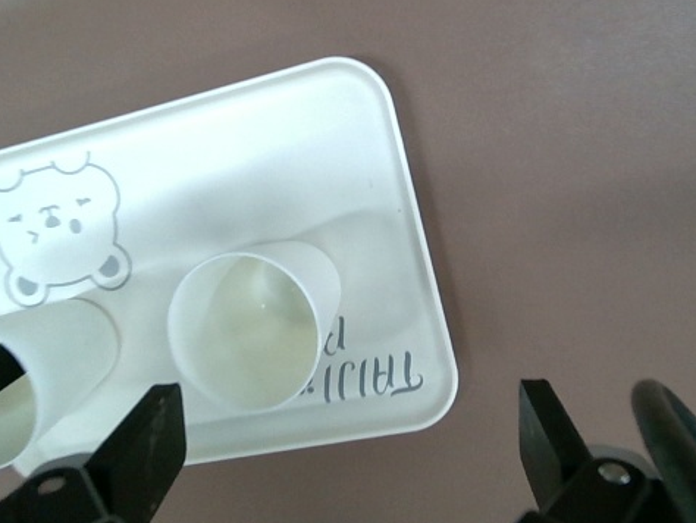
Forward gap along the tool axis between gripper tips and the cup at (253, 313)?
Around 17.0 cm forward.
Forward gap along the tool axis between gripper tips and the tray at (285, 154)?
Around 18.0 cm forward.
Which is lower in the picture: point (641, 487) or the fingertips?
In the picture, point (641, 487) appears lower than the fingertips.
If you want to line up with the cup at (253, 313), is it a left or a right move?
Pretty sure it's left.
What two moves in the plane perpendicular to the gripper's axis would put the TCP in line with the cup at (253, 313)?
Go 6.8 cm left and 3.7 cm down.
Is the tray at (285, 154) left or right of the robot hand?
Left, no doubt.
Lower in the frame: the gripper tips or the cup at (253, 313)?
In the frame, the gripper tips appear lower than the cup at (253, 313).
